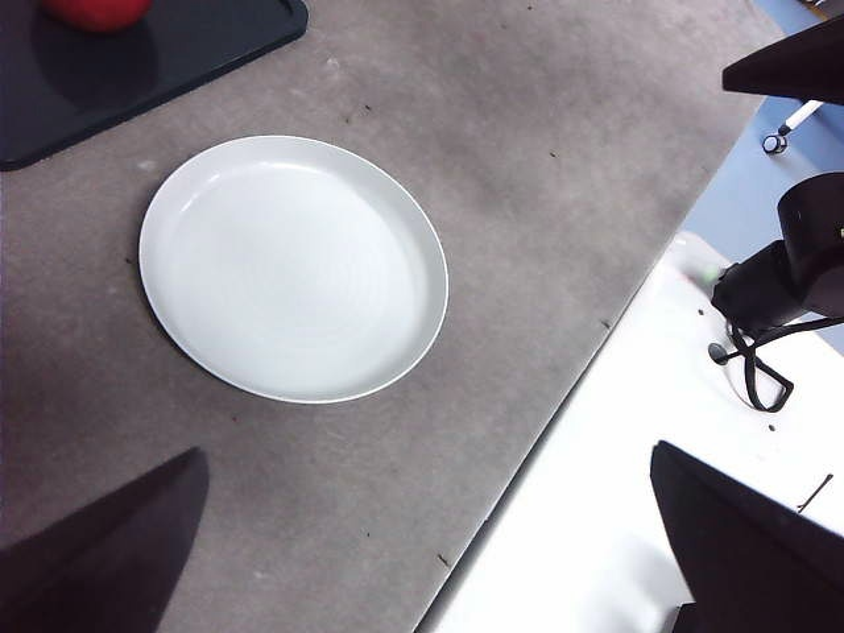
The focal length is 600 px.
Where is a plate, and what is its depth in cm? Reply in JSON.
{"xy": [294, 273], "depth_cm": 37.8}
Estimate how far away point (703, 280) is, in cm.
53.3
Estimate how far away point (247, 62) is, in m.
0.441
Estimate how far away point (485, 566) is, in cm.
35.1
